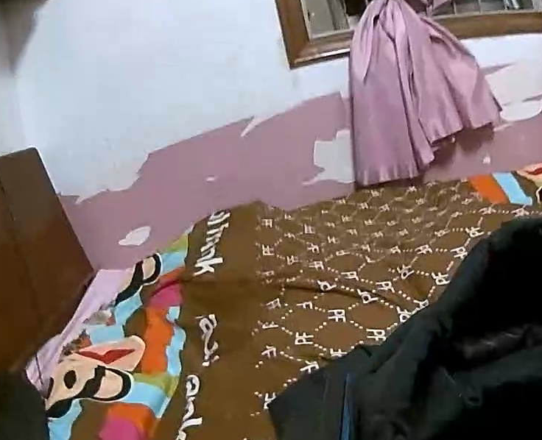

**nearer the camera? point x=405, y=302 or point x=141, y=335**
Point x=405, y=302.

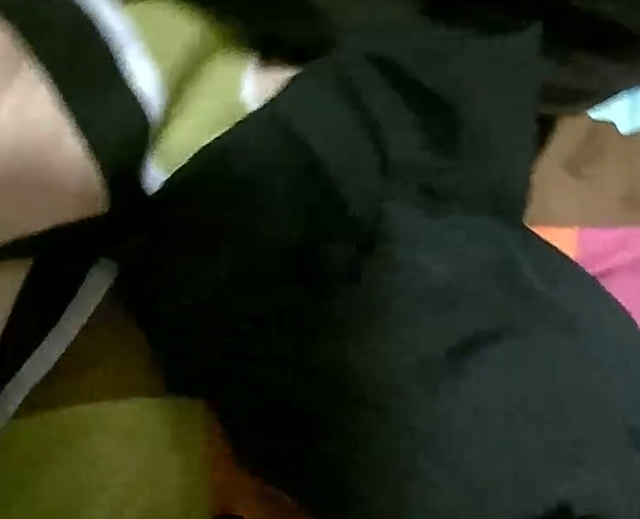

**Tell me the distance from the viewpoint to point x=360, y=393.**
10.2cm.

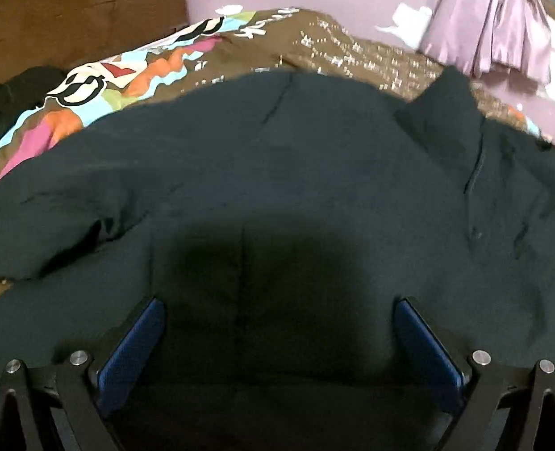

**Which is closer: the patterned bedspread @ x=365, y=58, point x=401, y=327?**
Point x=401, y=327.

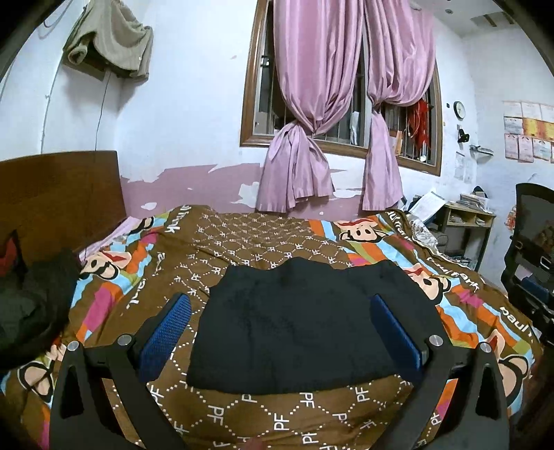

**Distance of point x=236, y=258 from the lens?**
70.1cm.

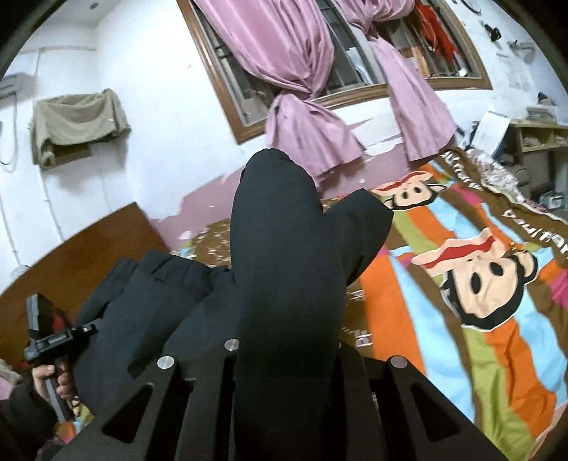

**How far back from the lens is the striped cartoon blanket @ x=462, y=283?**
32.9cm.

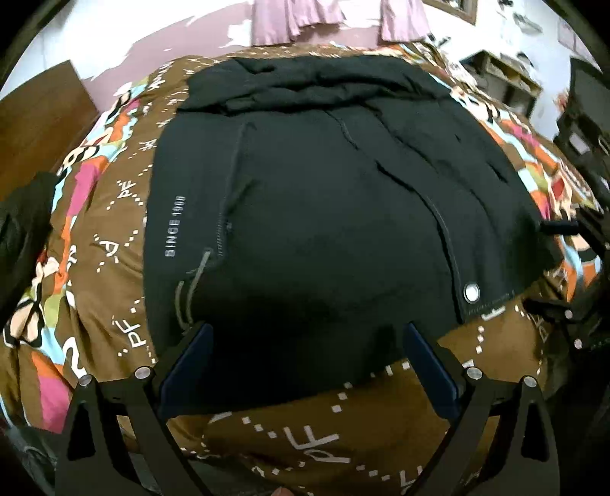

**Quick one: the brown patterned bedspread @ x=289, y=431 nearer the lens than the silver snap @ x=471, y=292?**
Yes.

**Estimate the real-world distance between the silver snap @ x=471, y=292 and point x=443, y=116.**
30.4cm.

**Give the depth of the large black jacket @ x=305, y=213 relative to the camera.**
17.0cm.

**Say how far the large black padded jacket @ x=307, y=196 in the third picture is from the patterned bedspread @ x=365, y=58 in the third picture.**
55.6cm.

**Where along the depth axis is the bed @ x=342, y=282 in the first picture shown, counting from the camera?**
75.5cm.

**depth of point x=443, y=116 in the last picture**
28.2cm.

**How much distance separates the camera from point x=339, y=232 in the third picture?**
13.4cm.

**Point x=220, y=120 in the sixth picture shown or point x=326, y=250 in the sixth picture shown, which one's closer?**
Point x=326, y=250 in the sixth picture shown.

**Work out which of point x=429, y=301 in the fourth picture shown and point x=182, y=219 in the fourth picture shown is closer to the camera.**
Point x=429, y=301 in the fourth picture shown.

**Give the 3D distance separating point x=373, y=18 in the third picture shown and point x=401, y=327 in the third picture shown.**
97.6cm.

